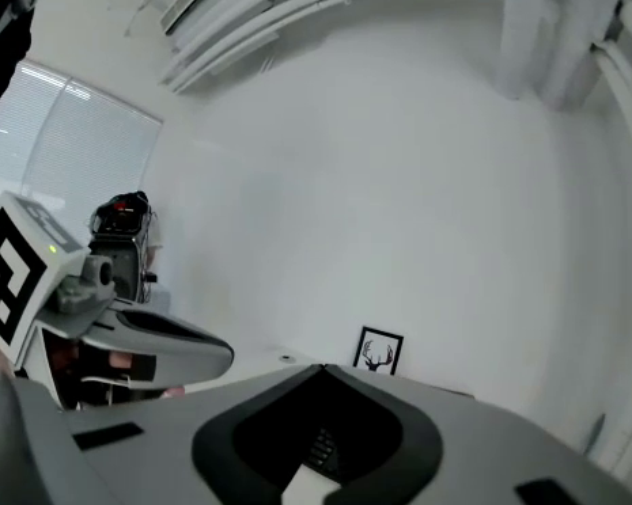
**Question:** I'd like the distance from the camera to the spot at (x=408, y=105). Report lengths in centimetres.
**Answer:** It's about 78.1 centimetres away.

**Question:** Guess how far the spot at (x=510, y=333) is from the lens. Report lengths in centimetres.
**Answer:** Estimated at 47.2 centimetres.

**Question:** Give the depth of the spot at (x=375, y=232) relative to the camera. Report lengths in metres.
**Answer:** Close to 0.765 metres.

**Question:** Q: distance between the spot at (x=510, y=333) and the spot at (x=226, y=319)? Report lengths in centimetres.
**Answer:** approx 130.3 centimetres

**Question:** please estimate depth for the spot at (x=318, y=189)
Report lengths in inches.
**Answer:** About 36.6 inches from the camera.

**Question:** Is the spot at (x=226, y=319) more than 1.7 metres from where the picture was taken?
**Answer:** No.

